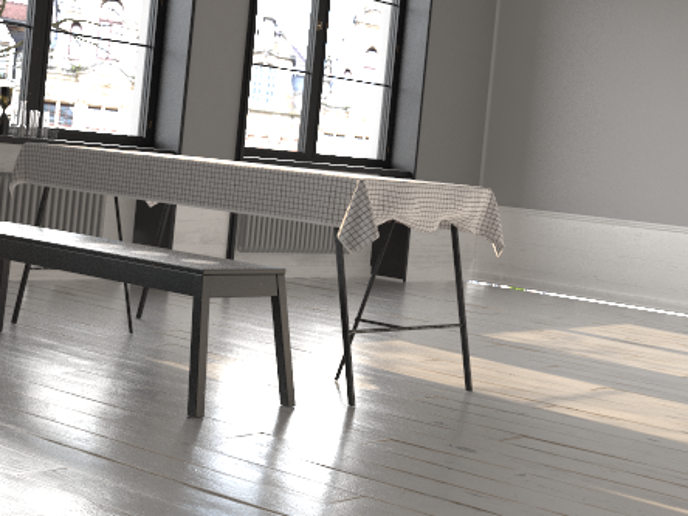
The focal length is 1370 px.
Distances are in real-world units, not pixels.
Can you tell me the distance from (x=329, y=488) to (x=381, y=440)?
2.26 feet

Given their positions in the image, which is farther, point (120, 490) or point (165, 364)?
point (165, 364)

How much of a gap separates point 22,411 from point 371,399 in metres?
1.31

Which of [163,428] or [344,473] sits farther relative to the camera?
[163,428]

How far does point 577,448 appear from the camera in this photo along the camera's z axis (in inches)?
173

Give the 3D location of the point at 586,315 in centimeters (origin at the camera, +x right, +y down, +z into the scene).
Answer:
(154, 36, 871)

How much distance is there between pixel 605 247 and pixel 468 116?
1.44m

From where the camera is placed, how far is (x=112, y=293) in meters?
7.43

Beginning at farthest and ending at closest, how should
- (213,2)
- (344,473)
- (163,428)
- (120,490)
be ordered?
1. (213,2)
2. (163,428)
3. (344,473)
4. (120,490)

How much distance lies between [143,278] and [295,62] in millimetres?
50301

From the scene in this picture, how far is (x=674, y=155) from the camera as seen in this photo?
9486 millimetres

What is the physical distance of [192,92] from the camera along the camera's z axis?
8.12 metres

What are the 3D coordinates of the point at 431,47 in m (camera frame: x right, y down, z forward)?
(0.64, -1.53, 9.85)

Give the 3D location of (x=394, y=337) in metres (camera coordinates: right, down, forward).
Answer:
(0.25, 0.38, 6.72)

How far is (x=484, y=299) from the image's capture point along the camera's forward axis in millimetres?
9097

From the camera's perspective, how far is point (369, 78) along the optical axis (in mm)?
57862

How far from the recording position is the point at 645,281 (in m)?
9.63

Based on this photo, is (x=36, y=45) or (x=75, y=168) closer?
(x=75, y=168)

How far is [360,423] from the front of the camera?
446cm

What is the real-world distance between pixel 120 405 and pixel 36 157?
176 cm

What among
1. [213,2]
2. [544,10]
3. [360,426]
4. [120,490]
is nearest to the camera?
[120,490]

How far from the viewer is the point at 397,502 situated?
3.49 m

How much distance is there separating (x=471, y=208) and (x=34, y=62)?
10.7ft
